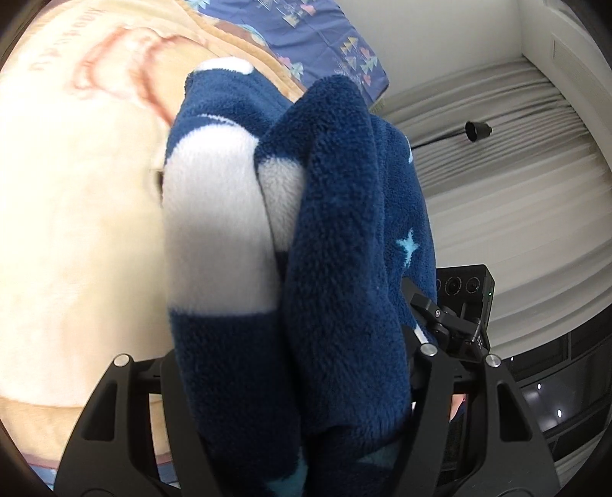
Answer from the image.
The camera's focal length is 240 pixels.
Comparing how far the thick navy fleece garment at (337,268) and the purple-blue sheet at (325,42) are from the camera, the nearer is the thick navy fleece garment.
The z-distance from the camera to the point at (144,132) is 18.3 centimetres.
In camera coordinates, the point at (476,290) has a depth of 19.0 centimetres.
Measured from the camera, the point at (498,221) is 103.6 centimetres away.
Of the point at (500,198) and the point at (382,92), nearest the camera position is the point at (500,198).
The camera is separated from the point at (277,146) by 6.3 centimetres.
